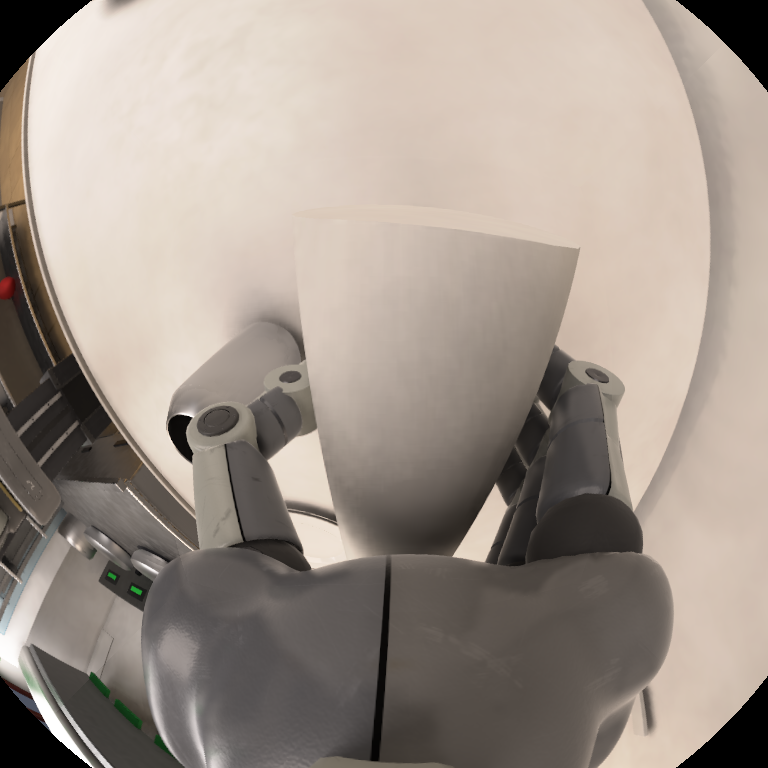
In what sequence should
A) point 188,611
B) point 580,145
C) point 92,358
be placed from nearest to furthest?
point 188,611 < point 580,145 < point 92,358

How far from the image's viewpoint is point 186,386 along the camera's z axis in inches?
6.92

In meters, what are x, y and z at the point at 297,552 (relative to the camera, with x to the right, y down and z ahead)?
(-0.024, 0.046, 0.068)

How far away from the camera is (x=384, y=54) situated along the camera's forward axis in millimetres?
143

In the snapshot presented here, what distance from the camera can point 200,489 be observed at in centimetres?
7.3

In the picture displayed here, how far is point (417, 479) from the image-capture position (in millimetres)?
61

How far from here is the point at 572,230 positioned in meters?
0.22

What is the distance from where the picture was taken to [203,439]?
0.09m

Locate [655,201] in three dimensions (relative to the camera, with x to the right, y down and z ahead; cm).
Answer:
(31.4, -21.1, 18.1)

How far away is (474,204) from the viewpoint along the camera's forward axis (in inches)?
8.82

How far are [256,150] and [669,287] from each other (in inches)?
19.87

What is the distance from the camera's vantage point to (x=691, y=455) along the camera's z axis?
338 millimetres

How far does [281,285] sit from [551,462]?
28.7 cm

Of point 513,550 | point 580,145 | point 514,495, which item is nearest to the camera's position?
point 513,550

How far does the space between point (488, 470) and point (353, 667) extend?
0.05 m

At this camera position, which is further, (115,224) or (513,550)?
(115,224)

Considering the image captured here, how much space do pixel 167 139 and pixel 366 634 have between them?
1.366 ft

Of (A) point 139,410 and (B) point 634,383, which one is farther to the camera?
(A) point 139,410

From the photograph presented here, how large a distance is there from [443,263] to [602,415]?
6.0 cm

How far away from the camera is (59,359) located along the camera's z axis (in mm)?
1457

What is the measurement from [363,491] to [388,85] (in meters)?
0.31

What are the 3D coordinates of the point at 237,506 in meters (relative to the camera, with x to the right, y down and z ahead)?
(-0.040, 0.033, 0.067)

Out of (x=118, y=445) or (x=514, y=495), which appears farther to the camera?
(x=118, y=445)
